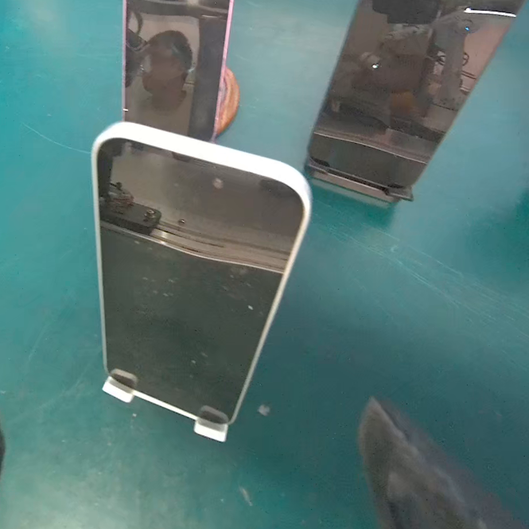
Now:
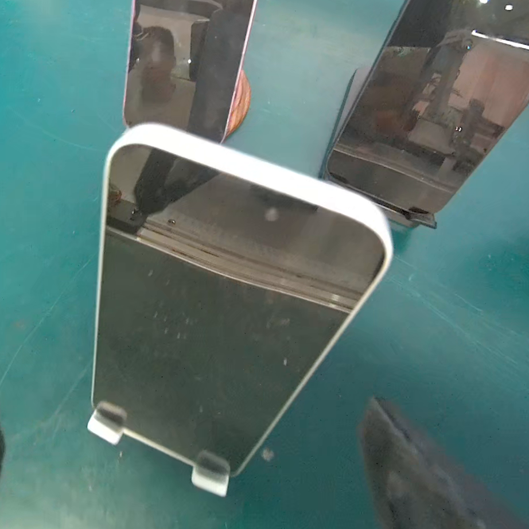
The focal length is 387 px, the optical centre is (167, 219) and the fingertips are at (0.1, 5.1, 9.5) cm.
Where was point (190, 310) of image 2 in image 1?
[180, 289]
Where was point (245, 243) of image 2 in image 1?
[214, 224]
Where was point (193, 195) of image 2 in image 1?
[165, 182]
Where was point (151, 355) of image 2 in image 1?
[151, 328]
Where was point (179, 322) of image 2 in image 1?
[170, 299]
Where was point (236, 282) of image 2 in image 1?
[213, 262]
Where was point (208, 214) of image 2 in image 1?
[182, 200]
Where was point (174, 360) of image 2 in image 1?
[169, 331]
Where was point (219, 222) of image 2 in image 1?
[193, 207]
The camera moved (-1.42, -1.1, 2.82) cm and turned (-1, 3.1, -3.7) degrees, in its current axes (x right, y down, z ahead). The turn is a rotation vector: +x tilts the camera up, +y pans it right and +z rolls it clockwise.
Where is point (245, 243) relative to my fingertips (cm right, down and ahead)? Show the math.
Match in image 1: (214, 224)
Lens distortion: small
With the camera's turn undone = (214, 224) rotated by (1, -3.1, 3.7) degrees = (193, 220)
Shift in x = 193 − 245 = -52 px
Pixels from centre = 193 − 167 = 26 px
Depth = (focal length × move right − pixels from centre × move ahead) ÷ shift = (387 × (-1.42) − 26 × 2.82) ÷ (-52) = (-549.54 − 73.32) ÷ (-52) = -622.86 ÷ (-52) = 12.0 cm
Right of the camera = (x − centre x) × depth ÷ focal length = (245 − 167) × 12.0 ÷ 387 = 2.4 cm
Down from the camera = (y − centre y) × depth ÷ focal length = (243 − 219) × 12.0 ÷ 387 = 0.7 cm
Offset = (right, down, depth) − fingertips = (2.4, 0.7, 12.0) − (0.1, 5.1, 9.5) = (2.3, -4.4, 2.5) cm
Between the fingers? no
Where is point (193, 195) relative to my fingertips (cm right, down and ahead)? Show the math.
Match in image 1: (165, 182)
Lens distortion: small
With the camera's turn undone = (165, 182) rotated by (1, -3.1, 3.7) degrees = (147, 174)
Shift in x = 147 − 193 = -46 px
Pixels from centre = 147 − 167 = -20 px
Depth = (focal length × move right − pixels from centre × move ahead) ÷ shift = (387 × (-1.42) − (-20) × 2.82) ÷ (-46) = (-549.54 − (-56.4)) ÷ (-46) = -493.14 ÷ (-46) = 10.7 cm
Right of the camera = (x − centre x) × depth ÷ focal length = (193 − 167) × 10.7 ÷ 387 = 0.7 cm
Down from the camera = (y − centre y) × depth ÷ focal length = (195 − 219) × 10.7 ÷ 387 = -0.7 cm
Offset = (right, down, depth) − fingertips = (0.7, -0.7, 10.7) − (0.1, 5.1, 9.5) = (0.6, -5.8, 1.2) cm
Between the fingers? no
